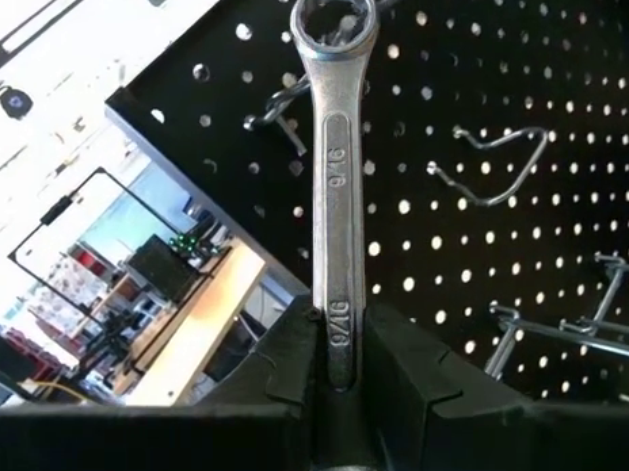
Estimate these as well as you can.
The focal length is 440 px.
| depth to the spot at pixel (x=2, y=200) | 2.724 metres |
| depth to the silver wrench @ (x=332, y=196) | 0.108 metres |
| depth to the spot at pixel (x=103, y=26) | 2.643 metres |
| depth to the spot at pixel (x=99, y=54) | 2.659 metres |
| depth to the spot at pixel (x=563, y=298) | 0.252 metres |
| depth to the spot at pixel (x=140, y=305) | 2.907 metres |
